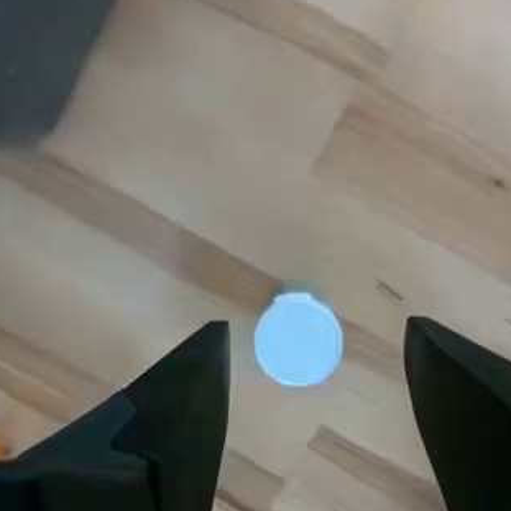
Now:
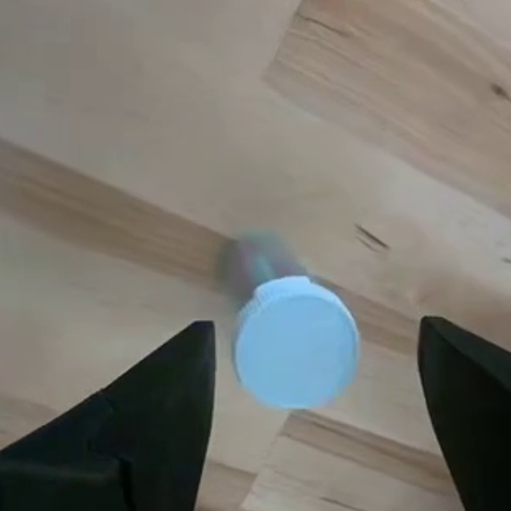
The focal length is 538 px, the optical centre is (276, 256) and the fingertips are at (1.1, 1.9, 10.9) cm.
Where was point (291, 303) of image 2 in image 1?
[293, 309]
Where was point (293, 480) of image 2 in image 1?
[315, 491]
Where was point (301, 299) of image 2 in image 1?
[304, 304]
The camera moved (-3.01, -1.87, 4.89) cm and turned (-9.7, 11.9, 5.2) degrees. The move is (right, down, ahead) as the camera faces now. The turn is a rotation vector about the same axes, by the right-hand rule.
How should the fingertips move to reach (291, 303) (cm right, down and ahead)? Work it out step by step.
In image 1: (293, 309)
Lens distortion: small
Without the rotation = (293, 309) rotated by (9.7, -11.9, -5.2) degrees = (181, 221)
Parallax in x = 181 - 291 = -110 px
Pixels from centre = 181 - 276 = -95 px
Depth = (focal length * move right - pixels from centre * move ahead) / parallax = (538 * (-3.01) - (-95) * 4.89) / (-110) = (-1619.38 - (-464.55)) / (-110) = -1154.83 / (-110) = 10.5 cm
Right of the camera = (x - centre x) * depth / focal length = (291 - 276) * 10.5 / 538 = 0.3 cm
Down from the camera = (y - centre y) * depth / focal length = (303 - 256) * 10.5 / 538 = 0.9 cm
From the fingertips = (right, down, depth) - fingertips = (0.3, 0.9, 10.5) - (1.1, 1.9, 10.9) = (-0.8, -1.0, -0.4) cm
Between the fingers? maybe
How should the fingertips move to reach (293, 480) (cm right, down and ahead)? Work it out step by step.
In image 1: (315, 491)
Lens distortion: small
Without the rotation = (315, 491) rotated by (9.7, -11.9, -5.2) degrees = (220, 390)
Parallax in y = 390 - 480 = -90 px
Pixels from centre = 390 - 256 = 134 px
Depth = (focal length * move down - pixels from centre * move ahead) / parallax = (538 * (-1.87) - 134 * 4.89) / (-90) = (-1006.06 - 655.26) / (-90) = -1661.32 / (-90) = 18.5 cm
Right of the camera = (x - centre x) * depth / focal length = (293 - 276) * 18.5 / 538 = 0.6 cm
Down from the camera = (y - centre y) * depth / focal length = (480 - 256) * 18.5 / 538 = 7.7 cm
From the fingertips = (right, down, depth) - fingertips = (0.6, 7.7, 18.5) - (1.1, 1.9, 10.9) = (-0.5, 5.8, 7.6) cm
Between the fingers? no
